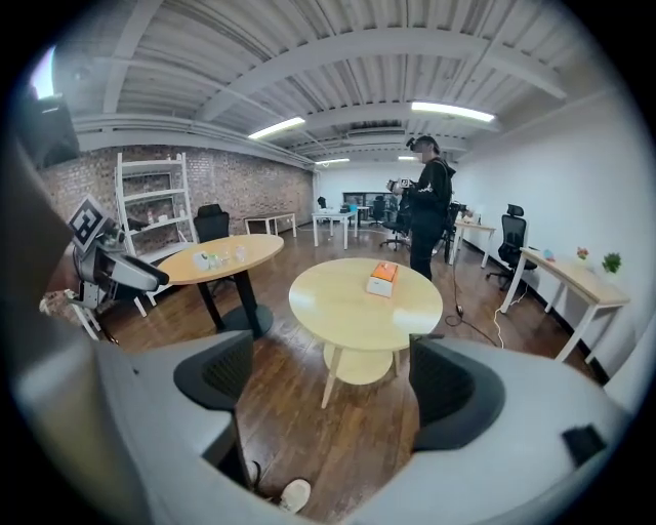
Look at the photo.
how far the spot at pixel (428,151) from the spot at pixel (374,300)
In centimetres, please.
124 centimeters
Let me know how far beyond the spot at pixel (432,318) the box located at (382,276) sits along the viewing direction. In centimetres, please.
11 centimeters
